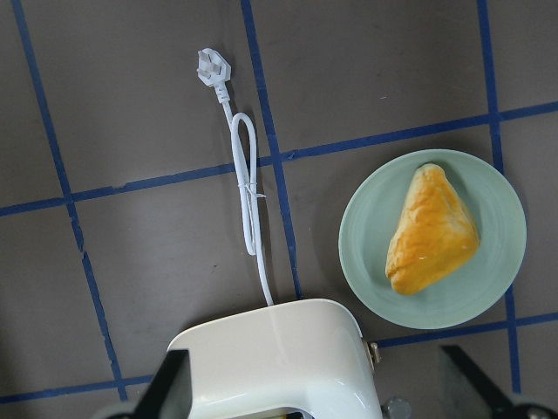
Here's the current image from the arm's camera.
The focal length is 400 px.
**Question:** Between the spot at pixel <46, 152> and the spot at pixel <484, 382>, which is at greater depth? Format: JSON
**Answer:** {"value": "spot at pixel <46, 152>"}

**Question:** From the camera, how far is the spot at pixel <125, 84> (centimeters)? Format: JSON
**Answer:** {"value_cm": 43.9}

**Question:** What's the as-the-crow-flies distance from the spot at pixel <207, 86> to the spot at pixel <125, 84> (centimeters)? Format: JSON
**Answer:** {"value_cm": 9.0}

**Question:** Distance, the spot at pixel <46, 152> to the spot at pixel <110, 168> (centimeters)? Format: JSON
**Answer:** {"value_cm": 7.5}

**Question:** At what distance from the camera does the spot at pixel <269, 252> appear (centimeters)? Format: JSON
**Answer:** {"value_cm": 46.7}

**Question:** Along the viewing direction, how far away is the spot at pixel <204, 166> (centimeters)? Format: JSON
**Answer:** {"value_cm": 45.2}

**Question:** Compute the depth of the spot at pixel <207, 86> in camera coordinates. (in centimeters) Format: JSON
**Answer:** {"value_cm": 43.6}

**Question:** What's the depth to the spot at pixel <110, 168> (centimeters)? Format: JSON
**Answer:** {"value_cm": 45.7}

